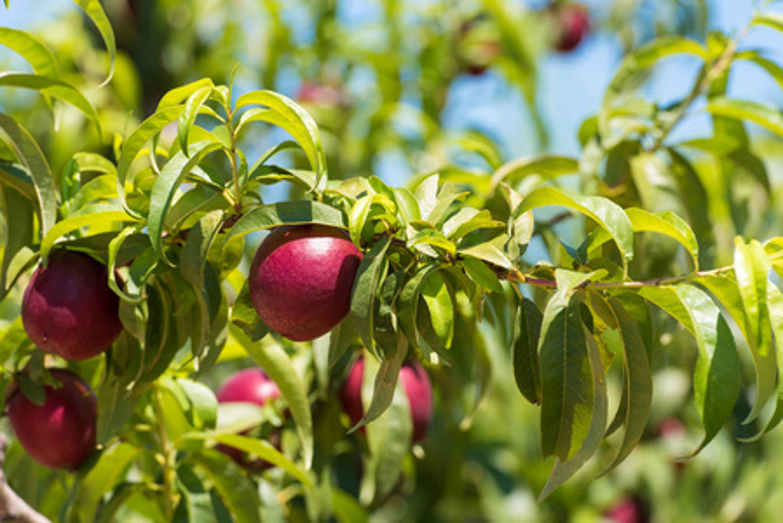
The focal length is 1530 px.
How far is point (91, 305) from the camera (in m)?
0.900
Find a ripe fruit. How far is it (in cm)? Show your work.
Pixel: (304, 279)
Endpoints: (281, 333), (325, 225)
Size in the image = sqrt((325 - 281)^2 + (333 - 225)^2) = 117 px
Real size ≈ 6.4 cm
Distance = focal length * real size / size in the image = 1530 * 6.4 / 117 = 83.7 cm
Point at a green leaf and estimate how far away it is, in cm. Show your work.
Pixel: (564, 372)
Endpoints: (564, 461), (565, 271)
Size in the image = sqrt((565 - 564)^2 + (461 - 271)^2) = 190 px
Real size ≈ 10.1 cm
Distance = focal length * real size / size in the image = 1530 * 10.1 / 190 = 81.3 cm
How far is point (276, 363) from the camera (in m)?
1.029
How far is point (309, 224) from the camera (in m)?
0.863
